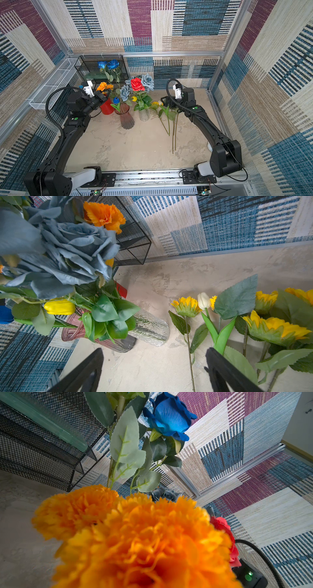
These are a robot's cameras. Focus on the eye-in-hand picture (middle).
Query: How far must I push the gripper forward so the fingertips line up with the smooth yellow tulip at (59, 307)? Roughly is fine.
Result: ~102 millimetres.
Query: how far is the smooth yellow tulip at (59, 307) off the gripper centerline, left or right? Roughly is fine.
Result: 173 millimetres left.
